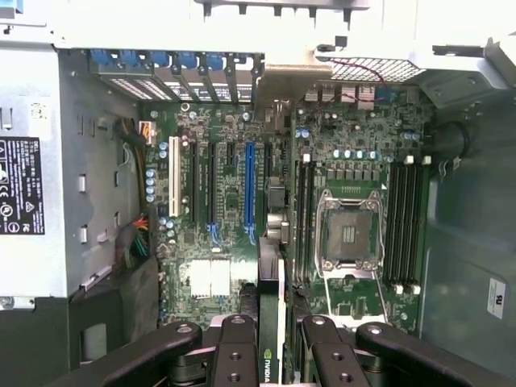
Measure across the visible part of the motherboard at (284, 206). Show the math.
Physical size ≈ 31.2 cm
Edge pixels: (149, 205), (423, 209)
Apparent size = sqrt((423 - 149)^2 + (209 - 205)^2) = 274 px
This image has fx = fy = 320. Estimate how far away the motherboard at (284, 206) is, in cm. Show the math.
Distance from the camera = focal length * physical size / apparent size = 320 * 31.2 / 274 = 36.4 cm
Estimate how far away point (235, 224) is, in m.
0.36
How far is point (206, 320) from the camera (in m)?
0.37
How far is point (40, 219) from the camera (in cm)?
20.9
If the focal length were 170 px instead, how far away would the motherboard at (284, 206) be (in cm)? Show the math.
Distance from the camera = focal length * physical size / apparent size = 170 * 31.2 / 274 = 19.4 cm
